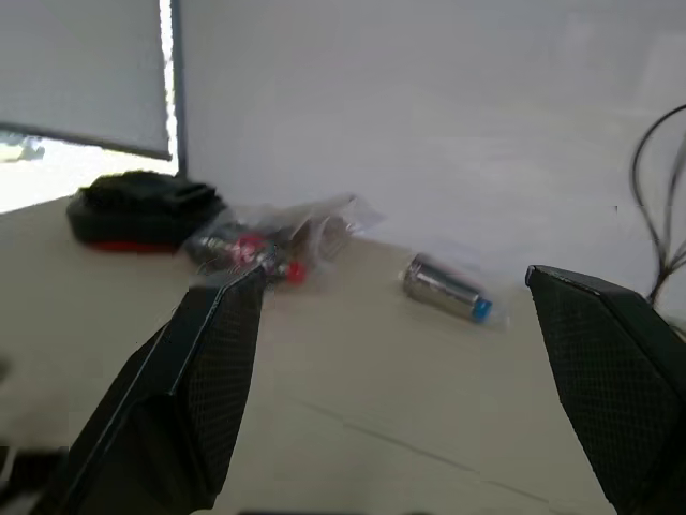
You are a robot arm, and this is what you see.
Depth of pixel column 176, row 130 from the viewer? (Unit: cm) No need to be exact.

92 centimeters.

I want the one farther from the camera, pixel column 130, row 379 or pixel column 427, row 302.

Pixel column 427, row 302.

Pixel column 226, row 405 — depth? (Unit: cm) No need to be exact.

8 centimeters.

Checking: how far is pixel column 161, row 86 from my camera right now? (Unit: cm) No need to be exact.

88 centimeters.

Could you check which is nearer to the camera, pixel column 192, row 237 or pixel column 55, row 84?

Pixel column 192, row 237.

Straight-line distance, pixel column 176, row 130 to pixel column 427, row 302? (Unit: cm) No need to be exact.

69 centimeters.

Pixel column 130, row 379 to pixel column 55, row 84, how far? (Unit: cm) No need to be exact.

114 centimeters.

